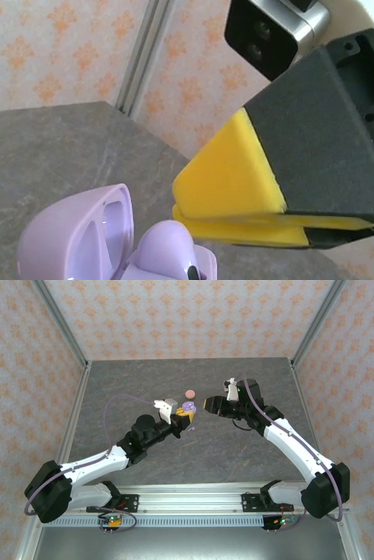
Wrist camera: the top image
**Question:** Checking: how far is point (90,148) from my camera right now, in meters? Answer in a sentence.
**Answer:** The distance from the camera to point (90,148) is 0.66 m.

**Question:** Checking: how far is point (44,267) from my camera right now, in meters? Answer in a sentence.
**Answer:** The distance from the camera to point (44,267) is 0.06 m.

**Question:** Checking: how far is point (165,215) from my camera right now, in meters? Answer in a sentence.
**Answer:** The distance from the camera to point (165,215) is 0.57 m.

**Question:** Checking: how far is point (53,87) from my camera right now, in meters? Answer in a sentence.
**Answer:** The distance from the camera to point (53,87) is 0.73 m.

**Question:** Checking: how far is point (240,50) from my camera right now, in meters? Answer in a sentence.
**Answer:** The distance from the camera to point (240,50) is 0.22 m.

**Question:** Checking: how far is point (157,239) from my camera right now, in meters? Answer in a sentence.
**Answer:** The distance from the camera to point (157,239) is 0.09 m.

